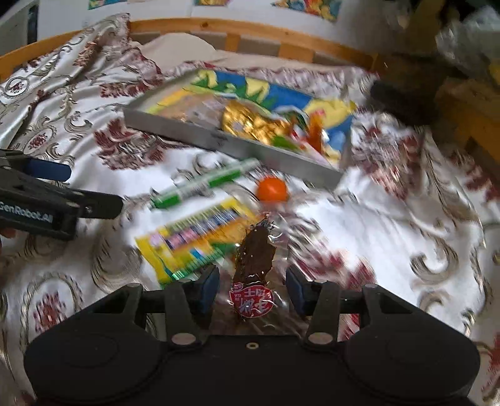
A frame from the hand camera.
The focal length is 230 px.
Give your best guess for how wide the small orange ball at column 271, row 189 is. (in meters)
I'd estimate 0.030 m.

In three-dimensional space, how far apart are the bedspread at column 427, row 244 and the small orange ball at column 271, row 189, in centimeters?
Approximately 17.9 cm.

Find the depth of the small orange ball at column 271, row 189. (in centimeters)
Roughly 23.6 cm from the viewpoint.

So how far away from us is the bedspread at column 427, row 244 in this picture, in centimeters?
Approximately 19.3 cm.

